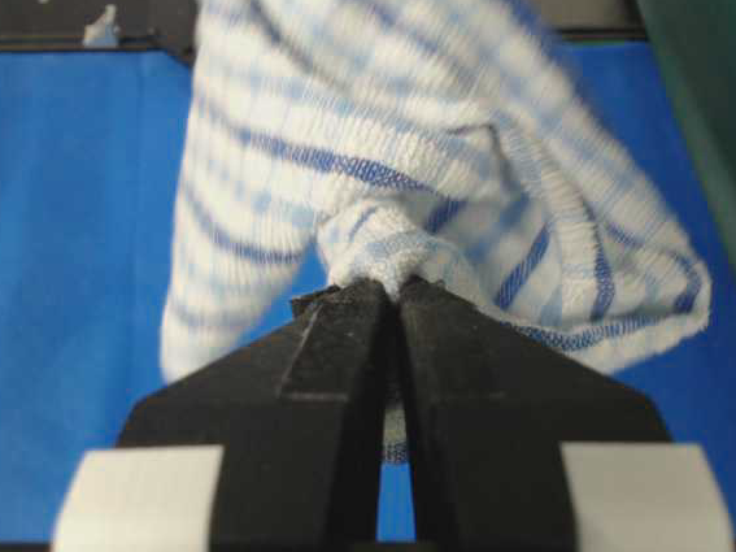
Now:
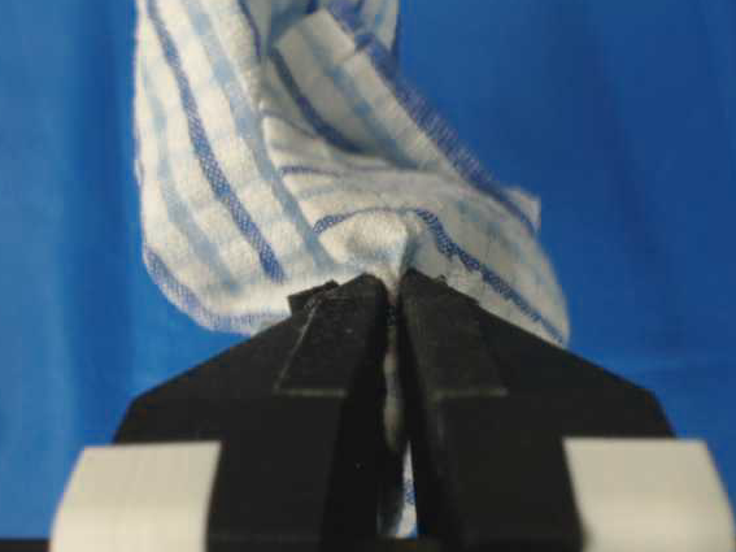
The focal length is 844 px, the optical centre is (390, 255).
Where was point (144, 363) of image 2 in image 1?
out of view
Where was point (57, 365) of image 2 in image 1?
out of view
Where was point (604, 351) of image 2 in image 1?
out of view
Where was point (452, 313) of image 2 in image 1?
on the gripper
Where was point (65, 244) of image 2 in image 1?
out of view
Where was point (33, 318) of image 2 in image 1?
out of view
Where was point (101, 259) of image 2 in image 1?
out of view
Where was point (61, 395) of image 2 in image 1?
out of view
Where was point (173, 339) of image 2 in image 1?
out of view
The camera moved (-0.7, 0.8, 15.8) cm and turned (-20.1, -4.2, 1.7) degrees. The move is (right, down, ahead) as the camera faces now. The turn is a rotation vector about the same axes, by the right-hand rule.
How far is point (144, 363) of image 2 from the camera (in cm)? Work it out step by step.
Match in image 1: out of view, so can't triangulate
Depth by eye ≈ 34.5 cm
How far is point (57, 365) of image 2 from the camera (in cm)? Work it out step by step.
Match in image 1: out of view, so can't triangulate
Depth by eye ≈ 34.2 cm
